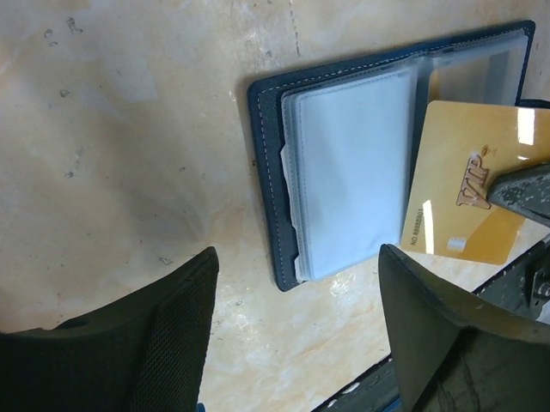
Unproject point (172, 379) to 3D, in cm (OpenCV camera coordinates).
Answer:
(-2.6, 4.4, 9.5)

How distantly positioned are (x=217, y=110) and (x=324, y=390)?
212 millimetres

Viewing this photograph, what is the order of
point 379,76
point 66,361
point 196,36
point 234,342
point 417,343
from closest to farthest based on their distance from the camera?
point 66,361 → point 417,343 → point 196,36 → point 379,76 → point 234,342

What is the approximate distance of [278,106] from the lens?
0.137 m

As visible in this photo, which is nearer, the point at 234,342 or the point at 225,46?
the point at 225,46

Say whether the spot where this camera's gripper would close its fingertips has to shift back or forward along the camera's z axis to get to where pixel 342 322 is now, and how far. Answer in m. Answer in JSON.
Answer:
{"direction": "forward", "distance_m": 0.081}

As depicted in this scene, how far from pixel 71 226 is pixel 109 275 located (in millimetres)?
25

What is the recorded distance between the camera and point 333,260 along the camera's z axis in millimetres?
183

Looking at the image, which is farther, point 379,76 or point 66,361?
point 379,76

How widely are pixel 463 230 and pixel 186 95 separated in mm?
143

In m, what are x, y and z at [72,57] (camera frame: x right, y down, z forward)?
(-0.058, -0.043, 0.111)

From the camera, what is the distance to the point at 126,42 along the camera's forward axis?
115mm

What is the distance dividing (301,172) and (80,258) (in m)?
0.088

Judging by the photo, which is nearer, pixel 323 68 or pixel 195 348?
pixel 195 348

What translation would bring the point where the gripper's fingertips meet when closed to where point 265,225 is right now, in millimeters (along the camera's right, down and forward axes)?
(-14, -11, 20)

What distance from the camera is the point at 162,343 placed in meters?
0.088

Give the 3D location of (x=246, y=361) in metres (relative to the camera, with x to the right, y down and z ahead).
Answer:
(-0.016, 0.086, 0.206)

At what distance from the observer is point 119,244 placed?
143 mm

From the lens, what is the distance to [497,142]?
0.151 m

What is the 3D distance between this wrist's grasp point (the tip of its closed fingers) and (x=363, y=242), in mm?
51

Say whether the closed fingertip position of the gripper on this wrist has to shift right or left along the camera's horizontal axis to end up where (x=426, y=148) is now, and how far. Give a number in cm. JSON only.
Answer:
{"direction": "right", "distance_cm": 5.8}

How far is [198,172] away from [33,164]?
0.052 meters

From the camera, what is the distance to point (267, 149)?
144 mm

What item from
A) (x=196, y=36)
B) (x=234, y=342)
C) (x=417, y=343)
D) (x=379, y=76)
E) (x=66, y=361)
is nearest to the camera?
(x=66, y=361)

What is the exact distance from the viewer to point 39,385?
5.3cm

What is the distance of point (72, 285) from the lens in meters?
0.143
